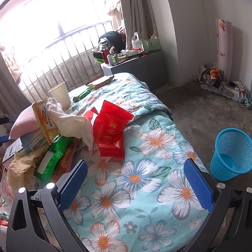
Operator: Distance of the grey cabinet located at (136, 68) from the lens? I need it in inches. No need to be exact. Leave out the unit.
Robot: 40
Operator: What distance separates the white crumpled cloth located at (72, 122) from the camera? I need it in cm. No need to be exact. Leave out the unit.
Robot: 21
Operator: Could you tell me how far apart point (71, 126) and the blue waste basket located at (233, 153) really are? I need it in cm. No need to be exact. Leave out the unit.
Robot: 80
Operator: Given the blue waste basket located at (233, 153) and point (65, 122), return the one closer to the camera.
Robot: point (65, 122)
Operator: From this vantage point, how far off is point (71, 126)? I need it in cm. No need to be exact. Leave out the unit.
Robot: 21
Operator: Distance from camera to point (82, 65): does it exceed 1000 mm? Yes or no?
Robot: Yes.
